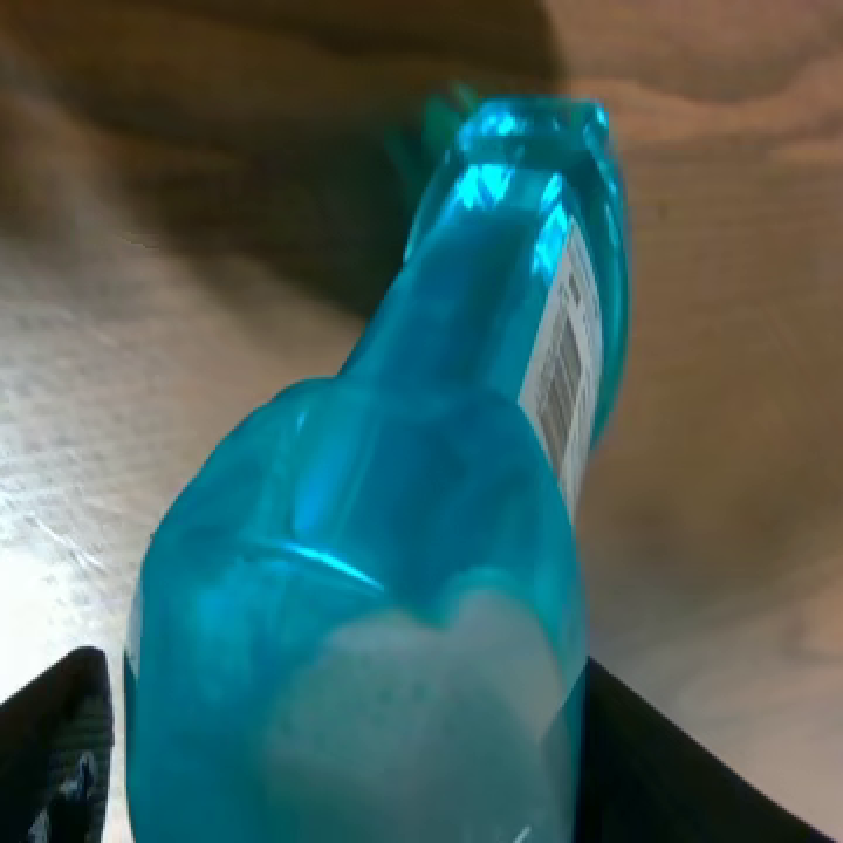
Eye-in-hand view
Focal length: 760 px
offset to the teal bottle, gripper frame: right by 0.5 cm, up by 2.4 cm, back by 1.6 cm
